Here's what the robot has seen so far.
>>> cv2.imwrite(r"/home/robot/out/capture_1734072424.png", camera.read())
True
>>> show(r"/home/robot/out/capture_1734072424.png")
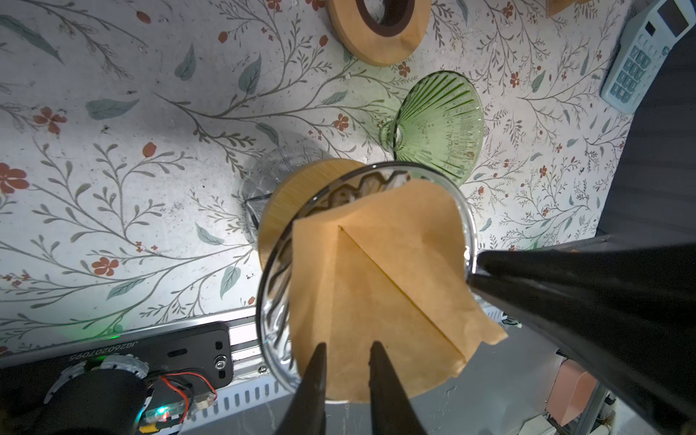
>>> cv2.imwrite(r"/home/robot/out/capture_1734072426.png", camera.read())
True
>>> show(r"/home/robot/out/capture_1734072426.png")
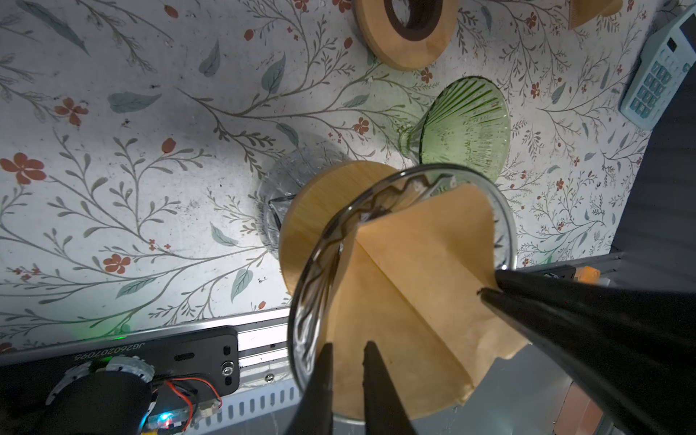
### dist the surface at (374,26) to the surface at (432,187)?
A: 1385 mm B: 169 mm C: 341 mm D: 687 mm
B

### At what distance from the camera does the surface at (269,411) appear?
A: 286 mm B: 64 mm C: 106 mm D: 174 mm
A

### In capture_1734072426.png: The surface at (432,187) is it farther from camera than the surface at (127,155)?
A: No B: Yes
A

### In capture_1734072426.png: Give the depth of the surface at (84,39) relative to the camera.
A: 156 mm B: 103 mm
A

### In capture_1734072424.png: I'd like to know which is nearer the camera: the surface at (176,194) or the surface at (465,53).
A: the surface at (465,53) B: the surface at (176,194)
B

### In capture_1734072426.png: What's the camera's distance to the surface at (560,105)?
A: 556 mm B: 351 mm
B

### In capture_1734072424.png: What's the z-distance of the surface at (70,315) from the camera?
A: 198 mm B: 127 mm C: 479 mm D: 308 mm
A

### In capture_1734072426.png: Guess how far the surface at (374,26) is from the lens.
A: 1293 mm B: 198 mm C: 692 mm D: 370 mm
B

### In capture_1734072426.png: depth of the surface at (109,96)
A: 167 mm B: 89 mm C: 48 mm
A

